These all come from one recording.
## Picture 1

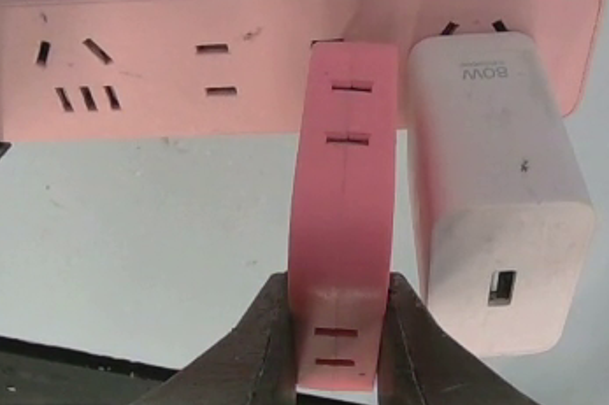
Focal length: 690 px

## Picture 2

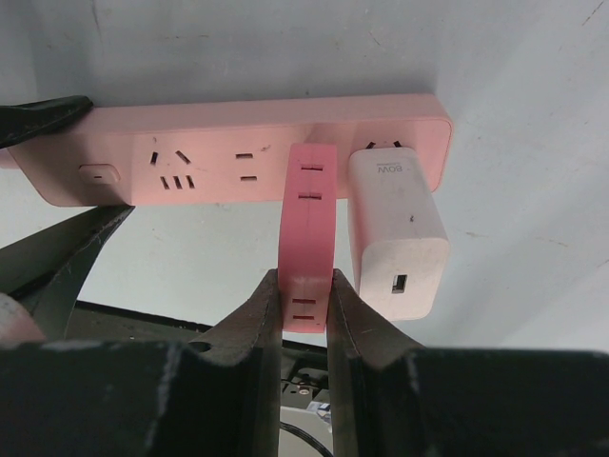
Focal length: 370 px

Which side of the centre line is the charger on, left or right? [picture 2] right
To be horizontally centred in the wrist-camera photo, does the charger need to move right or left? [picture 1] left
